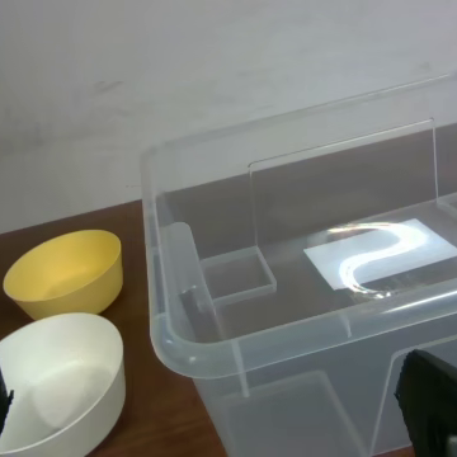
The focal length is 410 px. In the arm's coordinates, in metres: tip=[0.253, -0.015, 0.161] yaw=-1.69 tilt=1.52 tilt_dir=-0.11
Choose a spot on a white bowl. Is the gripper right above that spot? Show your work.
White bowl: pixel (60, 357)
Spot straight below the gripper: below the image
Error right in the image: about -0.154 m
Error up in the image: about 0.178 m
Image right, in the arm's axes = (cos(yaw), sin(yaw)) = (cos(-1.69), sin(-1.69)) = (-0.119, -0.993)
Image up, in the arm's axes = (-sin(yaw), cos(yaw)) = (0.993, -0.119)
Move = error right * image right + error up * image up = -0.154 * (-0.119, -0.993) + 0.178 * (0.993, -0.119) = (0.195, 0.132) m
New position = tip + move = (0.253, -0.015) + (0.195, 0.132) = (0.448, 0.117) m
Distance to move = sqrt(0.195^2 + 0.132^2) = 0.235 m
Lined up (within 0.02 m)? 0.235 >= 0.02, so no
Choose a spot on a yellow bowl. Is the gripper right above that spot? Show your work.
Yellow bowl: pixel (66, 277)
Spot straight below the gripper: below the image
Error right in the image: about -0.186 m
Error up in the image: about 0.298 m
Image right, in the arm's axes = (cos(yaw), sin(yaw)) = (cos(-1.69), sin(-1.69)) = (-0.119, -0.993)
Image up, in the arm's axes = (-sin(yaw), cos(yaw)) = (0.993, -0.119)
Move = error right * image right + error up * image up = -0.186 * (-0.119, -0.993) + 0.298 * (0.993, -0.119) = (0.318, 0.149) m
New position = tip + move = (0.253, -0.015) + (0.318, 0.149) = (0.571, 0.134) m
Distance to move = sqrt(0.318^2 + 0.149^2) = 0.351 m
Lined up (within 0.02 m)? 0.351 >= 0.02, so no
